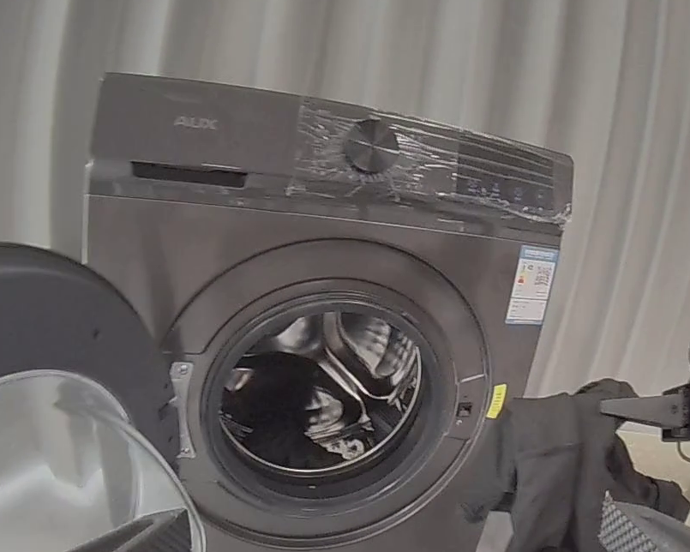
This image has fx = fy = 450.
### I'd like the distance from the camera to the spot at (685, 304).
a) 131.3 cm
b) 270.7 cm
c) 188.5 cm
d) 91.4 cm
a)

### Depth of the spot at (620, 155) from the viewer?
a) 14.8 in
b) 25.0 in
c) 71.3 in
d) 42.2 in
d)

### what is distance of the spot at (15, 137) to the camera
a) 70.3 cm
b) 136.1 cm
a)

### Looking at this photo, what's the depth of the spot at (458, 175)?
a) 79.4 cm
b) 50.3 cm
b)

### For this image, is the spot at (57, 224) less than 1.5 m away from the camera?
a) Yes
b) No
a)

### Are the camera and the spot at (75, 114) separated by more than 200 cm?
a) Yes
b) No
b)

